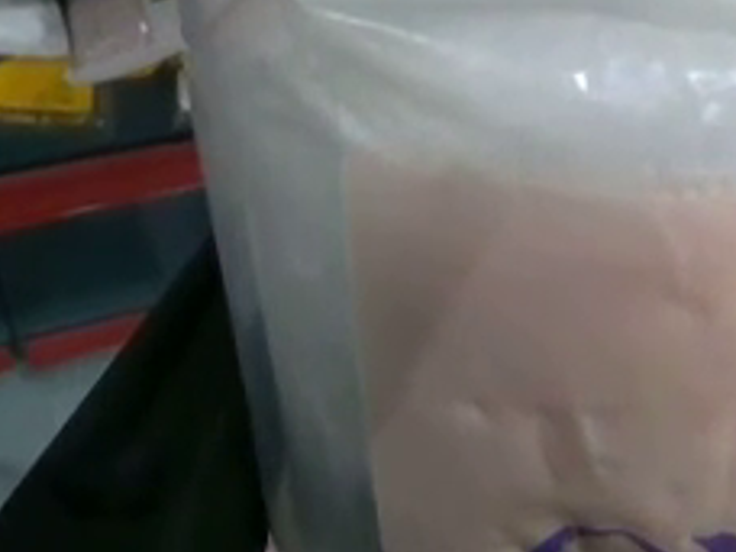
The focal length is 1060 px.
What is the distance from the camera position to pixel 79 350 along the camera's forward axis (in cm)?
109.4

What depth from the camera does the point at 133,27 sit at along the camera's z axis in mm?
661

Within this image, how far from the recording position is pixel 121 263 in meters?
1.074

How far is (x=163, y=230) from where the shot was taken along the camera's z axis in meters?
1.083

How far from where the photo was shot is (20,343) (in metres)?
1.052
